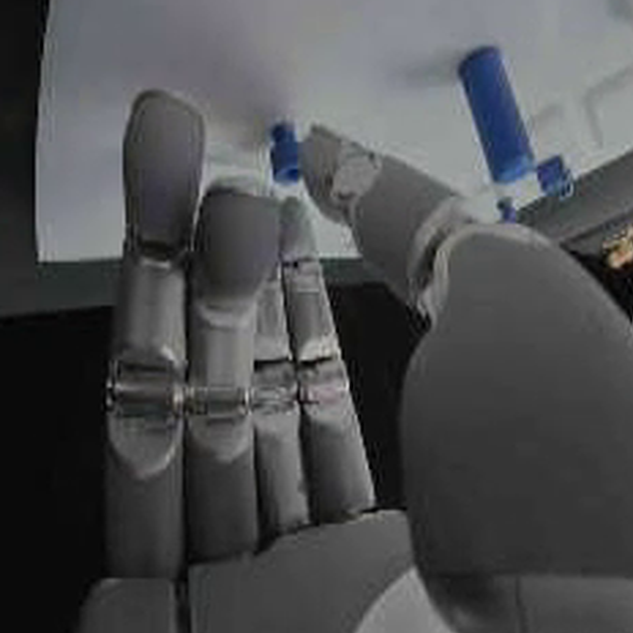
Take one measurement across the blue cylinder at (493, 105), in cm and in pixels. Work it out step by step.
True span ≈ 4.0 cm
Opposite edges: (476, 50), (516, 177)
Span in pixels = √((516 − 476)² + (177 − 50)²) = 133 px
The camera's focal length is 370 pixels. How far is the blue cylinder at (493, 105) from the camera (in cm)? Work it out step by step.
Distance = focal length × true span / span in pixels = 370 × 4.0 / 133 = 11.1 cm
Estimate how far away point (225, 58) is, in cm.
9.3
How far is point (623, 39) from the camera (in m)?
0.13
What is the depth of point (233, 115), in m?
0.12
